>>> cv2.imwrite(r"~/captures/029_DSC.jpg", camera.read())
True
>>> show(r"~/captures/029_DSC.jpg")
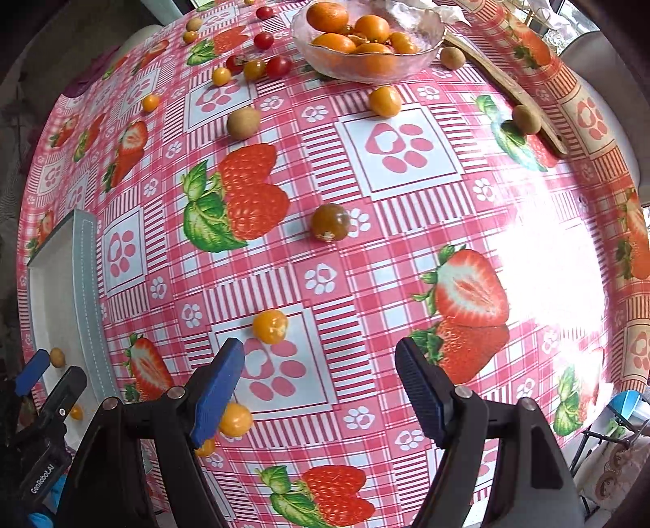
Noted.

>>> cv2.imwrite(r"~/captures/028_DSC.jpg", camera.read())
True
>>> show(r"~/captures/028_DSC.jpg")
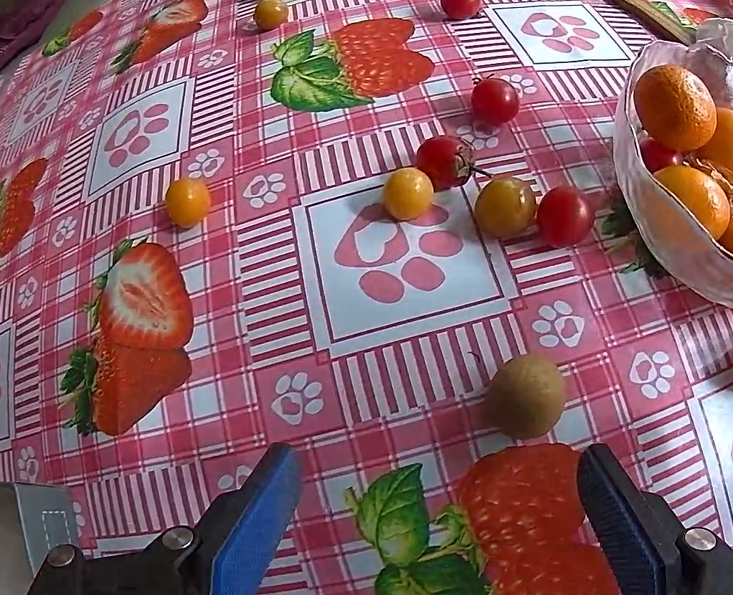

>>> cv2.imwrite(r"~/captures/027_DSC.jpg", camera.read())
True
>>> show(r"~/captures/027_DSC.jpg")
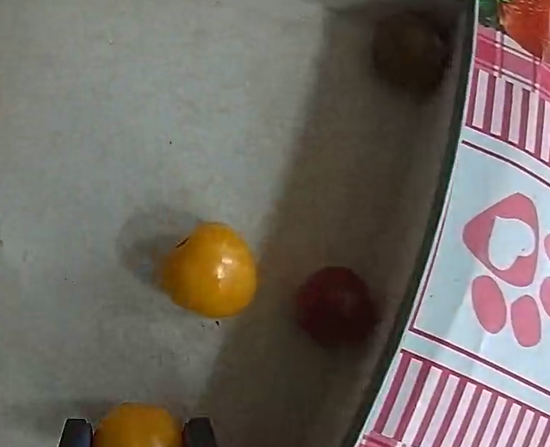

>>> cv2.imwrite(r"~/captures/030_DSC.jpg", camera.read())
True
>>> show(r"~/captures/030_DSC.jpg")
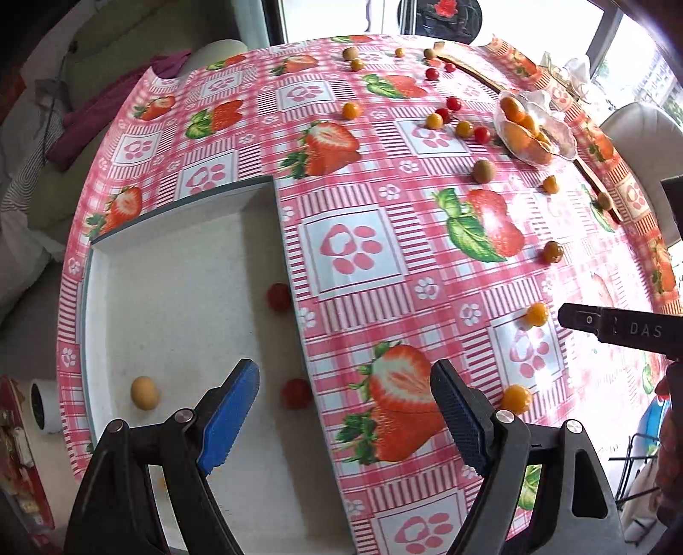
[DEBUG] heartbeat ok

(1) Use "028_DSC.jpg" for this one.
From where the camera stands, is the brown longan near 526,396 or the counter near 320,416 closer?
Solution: The brown longan is closer.
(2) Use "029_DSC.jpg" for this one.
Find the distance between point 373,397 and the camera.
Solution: 14.3 cm.
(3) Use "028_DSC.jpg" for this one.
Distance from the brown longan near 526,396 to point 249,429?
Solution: It's about 9.7 cm.
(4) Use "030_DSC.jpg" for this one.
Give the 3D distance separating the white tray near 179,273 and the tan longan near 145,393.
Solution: I'd say 10.5 cm.
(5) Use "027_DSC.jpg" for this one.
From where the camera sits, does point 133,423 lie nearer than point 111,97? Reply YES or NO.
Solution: YES.
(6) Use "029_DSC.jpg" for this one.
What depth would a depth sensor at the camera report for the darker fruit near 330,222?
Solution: I'd estimate 13.5 cm.
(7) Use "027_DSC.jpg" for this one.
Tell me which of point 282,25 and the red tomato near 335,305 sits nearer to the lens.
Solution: Going with the red tomato near 335,305.
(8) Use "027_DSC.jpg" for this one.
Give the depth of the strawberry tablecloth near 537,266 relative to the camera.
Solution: Roughly 13.9 cm.
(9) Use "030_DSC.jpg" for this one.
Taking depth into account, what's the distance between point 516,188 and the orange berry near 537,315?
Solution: About 14.6 cm.
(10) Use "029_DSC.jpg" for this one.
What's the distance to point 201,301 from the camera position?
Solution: Roughly 16.4 cm from the viewpoint.
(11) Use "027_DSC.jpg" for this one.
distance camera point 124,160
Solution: The camera is 13.8 cm from point 124,160.
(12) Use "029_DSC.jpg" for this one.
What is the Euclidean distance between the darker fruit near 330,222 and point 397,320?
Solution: ~7.0 cm
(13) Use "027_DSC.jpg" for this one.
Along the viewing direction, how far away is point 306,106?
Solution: 14.4 cm or so.
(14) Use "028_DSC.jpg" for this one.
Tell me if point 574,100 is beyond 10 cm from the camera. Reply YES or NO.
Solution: YES.
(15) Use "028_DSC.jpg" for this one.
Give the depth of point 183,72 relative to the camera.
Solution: 23.8 cm from the camera.
